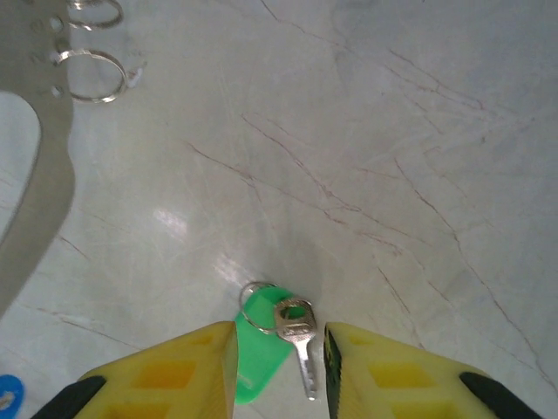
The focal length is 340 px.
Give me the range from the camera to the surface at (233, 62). 11.2 centimetres
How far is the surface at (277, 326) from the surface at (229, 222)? 3.8 centimetres
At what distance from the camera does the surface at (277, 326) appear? 11.1 centimetres
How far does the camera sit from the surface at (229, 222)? 11.8 centimetres
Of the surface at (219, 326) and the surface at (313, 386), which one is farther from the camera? the surface at (313, 386)
